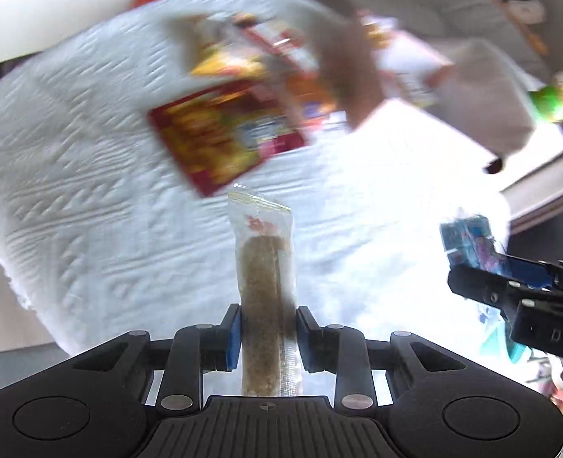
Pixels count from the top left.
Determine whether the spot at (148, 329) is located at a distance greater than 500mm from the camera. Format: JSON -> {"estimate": false}
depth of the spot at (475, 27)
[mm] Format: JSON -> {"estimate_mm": 871}
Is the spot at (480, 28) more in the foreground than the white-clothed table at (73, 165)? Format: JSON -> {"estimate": false}
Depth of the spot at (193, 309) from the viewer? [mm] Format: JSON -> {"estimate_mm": 210}
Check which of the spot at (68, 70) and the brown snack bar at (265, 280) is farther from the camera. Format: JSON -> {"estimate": "spot at (68, 70)"}
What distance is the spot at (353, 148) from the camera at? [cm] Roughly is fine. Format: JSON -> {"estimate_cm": 33}
